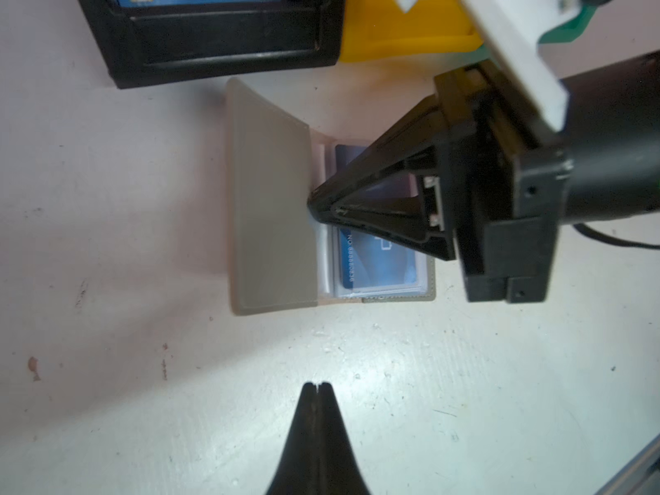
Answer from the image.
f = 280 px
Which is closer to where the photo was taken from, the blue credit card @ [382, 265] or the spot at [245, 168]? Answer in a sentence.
In this photo, of the blue credit card @ [382, 265] and the spot at [245, 168], the one closer to the camera is the spot at [245, 168].
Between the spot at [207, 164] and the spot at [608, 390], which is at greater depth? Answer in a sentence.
In this photo, of the spot at [207, 164] and the spot at [608, 390], the more distant one is the spot at [608, 390].
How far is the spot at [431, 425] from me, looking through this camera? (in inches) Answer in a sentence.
Seen from the camera, the spot at [431, 425] lies at a depth of 7.8 inches.
